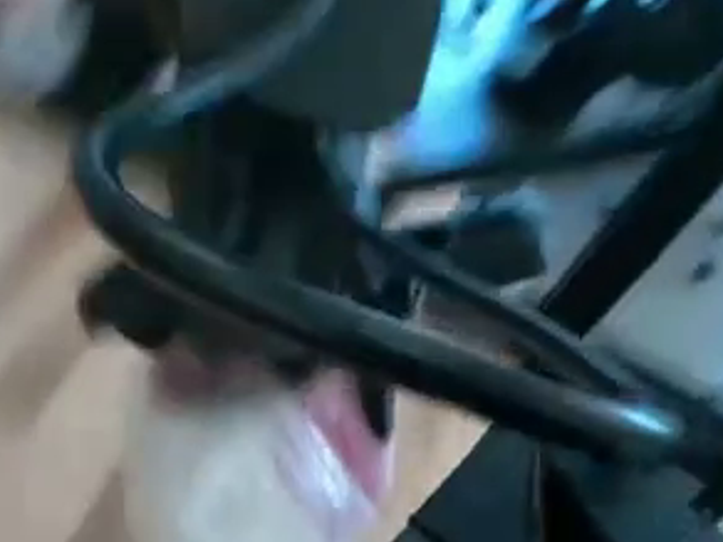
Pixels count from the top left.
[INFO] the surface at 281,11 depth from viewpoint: 207 millimetres
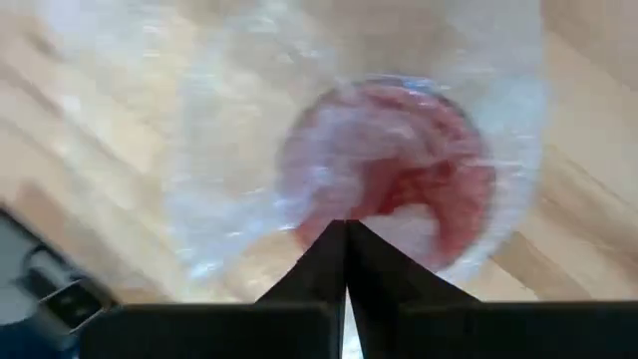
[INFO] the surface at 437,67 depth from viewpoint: 219 millimetres
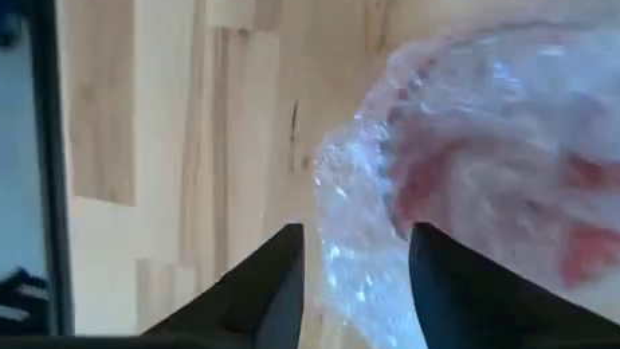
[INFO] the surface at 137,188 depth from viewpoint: 276 millimetres
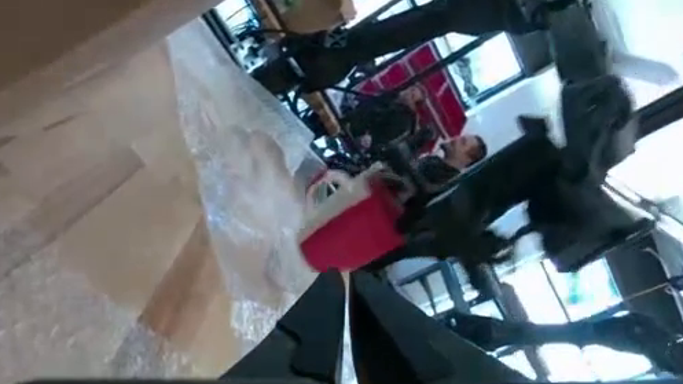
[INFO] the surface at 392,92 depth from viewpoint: 2394 millimetres
